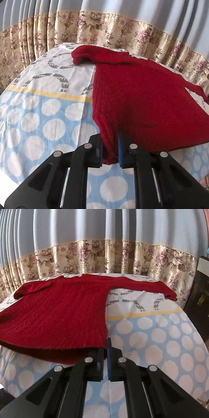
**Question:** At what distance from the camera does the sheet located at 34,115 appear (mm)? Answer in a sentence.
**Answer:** The sheet located at 34,115 is at a depth of 176 millimetres.

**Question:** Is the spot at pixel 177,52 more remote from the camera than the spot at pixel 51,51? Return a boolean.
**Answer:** true

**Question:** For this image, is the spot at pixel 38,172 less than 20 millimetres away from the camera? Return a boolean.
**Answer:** false

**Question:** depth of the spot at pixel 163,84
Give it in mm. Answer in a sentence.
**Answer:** The spot at pixel 163,84 lies at roughly 319 millimetres from the camera.

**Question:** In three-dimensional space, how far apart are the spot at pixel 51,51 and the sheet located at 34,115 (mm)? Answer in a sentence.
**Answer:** As the crow flies, the spot at pixel 51,51 to the sheet located at 34,115 is 415 millimetres.

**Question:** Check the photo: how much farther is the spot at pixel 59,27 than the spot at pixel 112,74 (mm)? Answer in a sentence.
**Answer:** Seen from the camera, the spot at pixel 59,27 lies further off than the spot at pixel 112,74 by about 212 millimetres.

